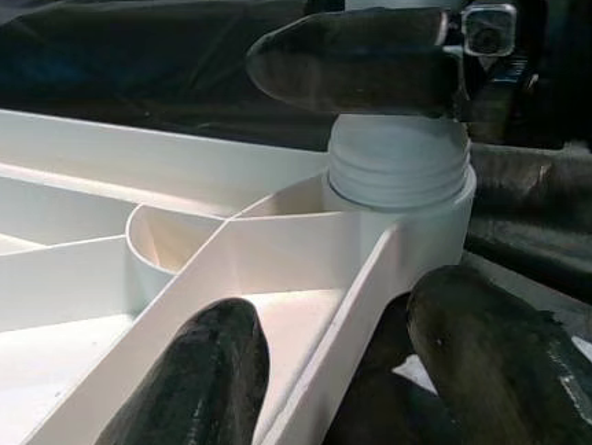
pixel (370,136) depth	17.5 cm
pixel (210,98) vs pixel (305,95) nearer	Pixel (305,95)
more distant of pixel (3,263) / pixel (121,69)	Pixel (121,69)
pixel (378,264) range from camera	16.3 cm
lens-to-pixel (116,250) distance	18.1 cm
